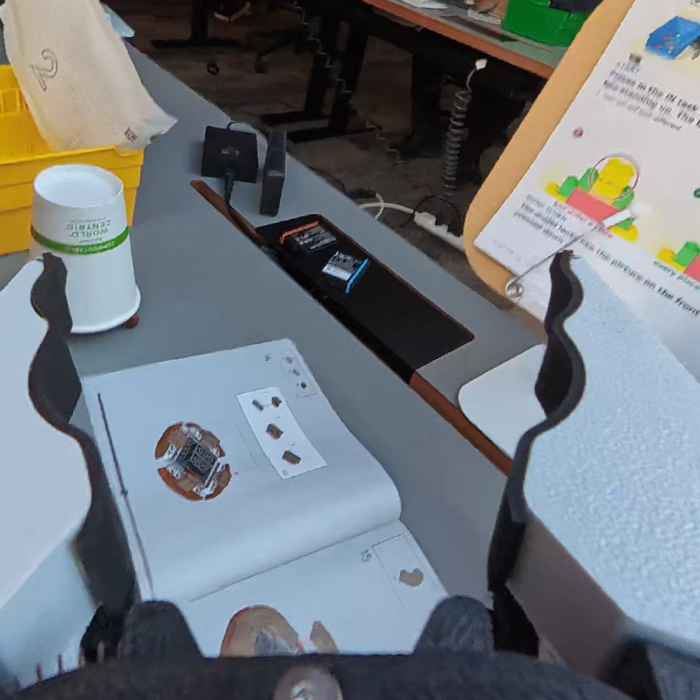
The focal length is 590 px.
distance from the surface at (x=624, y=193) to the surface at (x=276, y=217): 40 centimetres
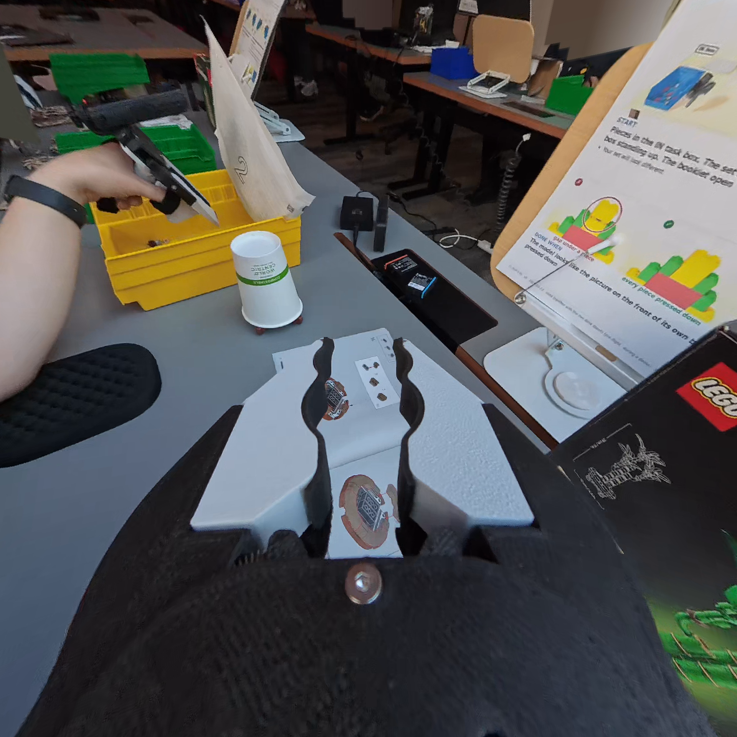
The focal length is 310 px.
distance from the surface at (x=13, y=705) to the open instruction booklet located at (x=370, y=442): 34 centimetres
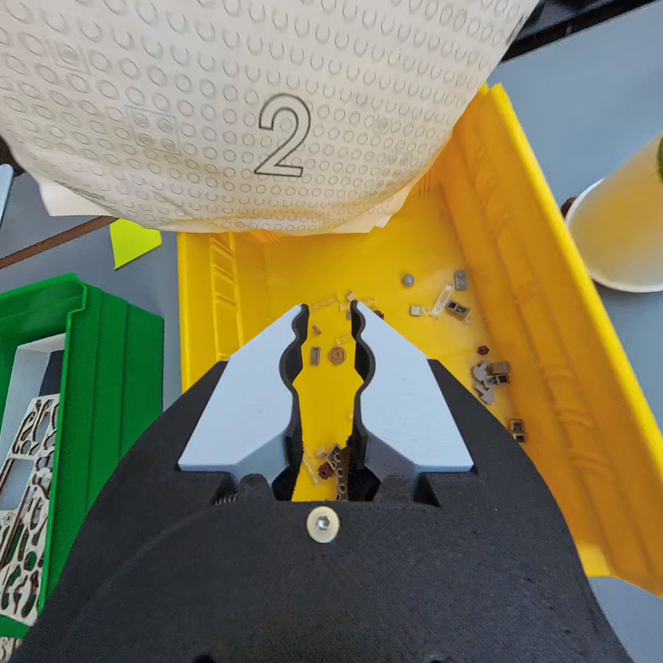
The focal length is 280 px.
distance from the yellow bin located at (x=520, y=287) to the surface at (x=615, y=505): 11 centimetres
